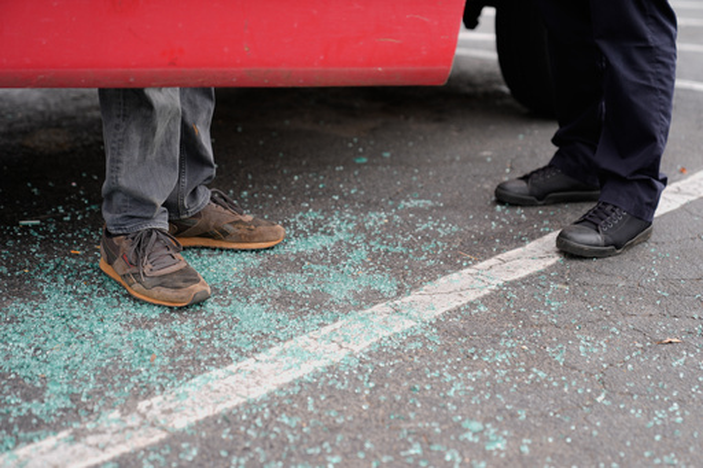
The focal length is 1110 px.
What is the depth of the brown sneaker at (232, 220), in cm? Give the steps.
Edges: (169, 223), (285, 230)
Physical span across the line of sight ≈ 26.3 cm
Apparent span = √((285 - 169)² + (230 - 223)²) = 116 px
Distance from the camera = focal length × physical span / apparent span = 1110 × 26.3 / 116 = 251.7 cm
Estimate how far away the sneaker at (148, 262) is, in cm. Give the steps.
Edges: (103, 230), (209, 296)
Physical span across the line of sight ≈ 25.1 cm
Apparent span = √((209 - 103)² + (296 - 230)²) = 125 px
Distance from the camera = focal length × physical span / apparent span = 1110 × 25.1 / 125 = 222.9 cm
